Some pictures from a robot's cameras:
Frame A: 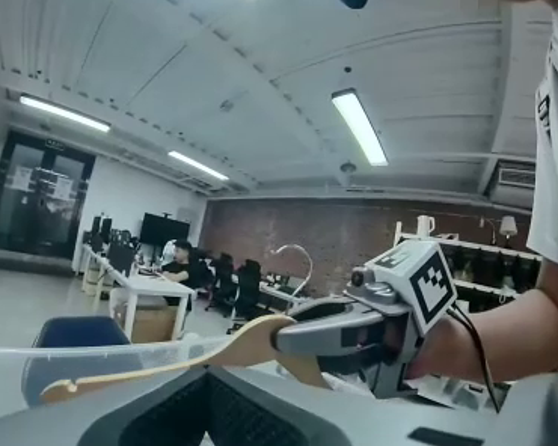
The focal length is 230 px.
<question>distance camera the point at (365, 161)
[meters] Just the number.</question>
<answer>3.49</answer>
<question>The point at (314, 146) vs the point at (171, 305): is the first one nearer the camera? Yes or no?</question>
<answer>no</answer>
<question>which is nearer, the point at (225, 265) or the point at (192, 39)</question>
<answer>point at (192, 39)</answer>
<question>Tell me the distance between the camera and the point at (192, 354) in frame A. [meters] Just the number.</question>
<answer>0.41</answer>
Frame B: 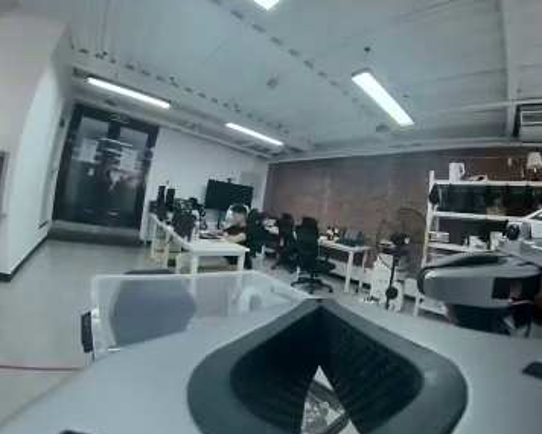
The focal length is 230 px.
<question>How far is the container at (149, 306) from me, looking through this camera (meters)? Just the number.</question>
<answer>0.73</answer>
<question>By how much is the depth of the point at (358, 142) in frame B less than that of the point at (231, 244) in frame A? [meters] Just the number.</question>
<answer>0.66</answer>
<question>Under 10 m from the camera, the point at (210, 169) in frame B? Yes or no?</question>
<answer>yes</answer>
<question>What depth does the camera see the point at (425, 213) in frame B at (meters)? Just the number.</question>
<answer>3.10</answer>
